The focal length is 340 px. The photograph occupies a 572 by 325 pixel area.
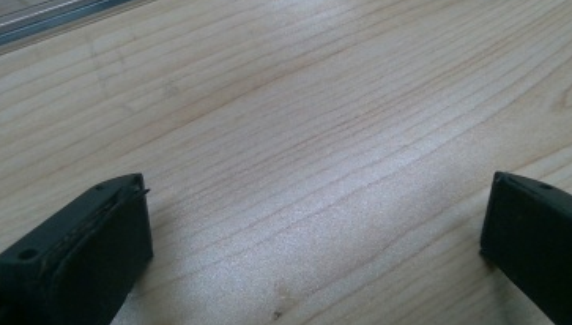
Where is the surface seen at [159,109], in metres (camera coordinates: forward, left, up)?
(0.116, 0.043, 0.018)

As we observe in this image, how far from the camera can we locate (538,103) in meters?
0.119

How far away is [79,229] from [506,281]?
0.104 metres

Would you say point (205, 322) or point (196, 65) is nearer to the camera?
point (205, 322)

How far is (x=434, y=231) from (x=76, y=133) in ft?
0.384

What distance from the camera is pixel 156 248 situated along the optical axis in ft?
0.315

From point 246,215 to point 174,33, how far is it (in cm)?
7.9

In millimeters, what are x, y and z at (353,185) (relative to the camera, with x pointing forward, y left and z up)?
(105, -21, -7)

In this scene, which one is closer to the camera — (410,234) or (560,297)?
(560,297)

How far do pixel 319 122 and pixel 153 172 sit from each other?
56mm

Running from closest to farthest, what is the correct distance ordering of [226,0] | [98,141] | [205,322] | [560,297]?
[560,297], [205,322], [98,141], [226,0]

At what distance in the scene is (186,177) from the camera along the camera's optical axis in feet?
0.346

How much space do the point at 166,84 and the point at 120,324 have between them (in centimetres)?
7.8

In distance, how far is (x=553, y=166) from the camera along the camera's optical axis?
108 mm

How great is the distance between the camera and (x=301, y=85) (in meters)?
0.121

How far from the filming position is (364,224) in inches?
3.91

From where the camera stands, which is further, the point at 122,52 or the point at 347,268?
the point at 122,52

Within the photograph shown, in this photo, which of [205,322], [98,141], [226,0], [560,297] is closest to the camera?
[560,297]

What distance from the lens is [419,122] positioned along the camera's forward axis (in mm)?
115

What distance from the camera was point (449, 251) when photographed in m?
0.096

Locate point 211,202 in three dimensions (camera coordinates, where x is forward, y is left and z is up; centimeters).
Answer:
(10.2, 2.2, -1.2)

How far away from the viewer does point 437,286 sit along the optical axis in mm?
92

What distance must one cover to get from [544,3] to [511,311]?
0.124 metres
